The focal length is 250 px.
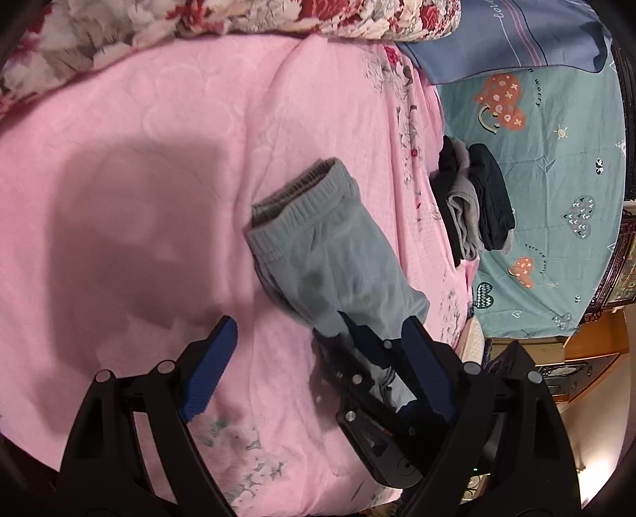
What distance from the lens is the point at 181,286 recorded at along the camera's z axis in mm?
104

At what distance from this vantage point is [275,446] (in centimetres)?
12.9

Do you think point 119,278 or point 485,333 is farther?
point 485,333

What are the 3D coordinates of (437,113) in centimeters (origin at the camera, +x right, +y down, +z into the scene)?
(26.9, -31.5, 44.1)

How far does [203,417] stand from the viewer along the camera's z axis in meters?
0.10

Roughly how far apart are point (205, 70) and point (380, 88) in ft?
0.89

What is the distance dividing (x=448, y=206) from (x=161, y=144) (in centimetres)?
50.5

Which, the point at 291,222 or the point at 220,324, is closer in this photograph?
the point at 220,324

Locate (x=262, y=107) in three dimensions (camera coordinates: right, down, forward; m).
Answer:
(-0.039, -0.102, 0.147)

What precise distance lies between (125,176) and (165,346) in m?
0.08

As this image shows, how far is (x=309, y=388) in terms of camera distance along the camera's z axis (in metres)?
0.17

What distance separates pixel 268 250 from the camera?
0.14 meters

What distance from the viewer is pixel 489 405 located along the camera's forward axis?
2.07 inches

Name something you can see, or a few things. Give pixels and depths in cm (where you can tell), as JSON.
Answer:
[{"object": "teal sheet", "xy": [557, 159]}, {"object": "pink bedspread", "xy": [158, 139], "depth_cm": 9.5}]

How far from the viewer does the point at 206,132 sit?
119 millimetres

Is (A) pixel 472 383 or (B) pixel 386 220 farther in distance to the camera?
(B) pixel 386 220

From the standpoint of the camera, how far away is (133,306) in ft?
0.27

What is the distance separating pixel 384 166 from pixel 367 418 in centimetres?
27.9
